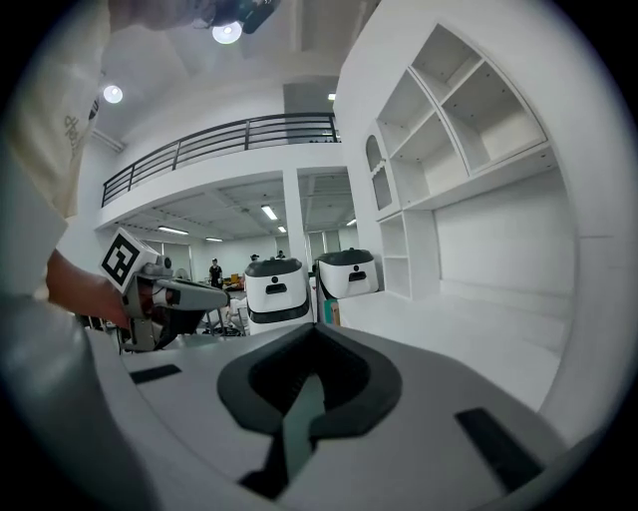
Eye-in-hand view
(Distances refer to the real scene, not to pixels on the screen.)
Q: From the spot at pixel (234, 233), how far is the spot at pixel (348, 137)?
A: approx. 4.94 meters
Q: Could you estimate how far the spot at pixel (382, 134) is from the camera?
A: approx. 0.78 meters
Q: Find the distance between the spot at pixel (382, 134) and the railed balcony at (219, 145).
A: approx. 2.89 meters
Q: Find the real distance, not the image one, between the spot at pixel (235, 119) and the spot at pixel (262, 125).
A: approx. 0.68 meters
Q: Of the spot at pixel (234, 233) and the spot at pixel (348, 137), which lies nearer to the camera?
A: the spot at pixel (348, 137)
Q: Of the spot at pixel (377, 233) and the railed balcony at (219, 145), is the latter farther from the camera? Reply YES or NO.
A: YES
Q: distance the spot at pixel (192, 192) and the spot at pixel (377, 233)
A: approx. 3.05 meters
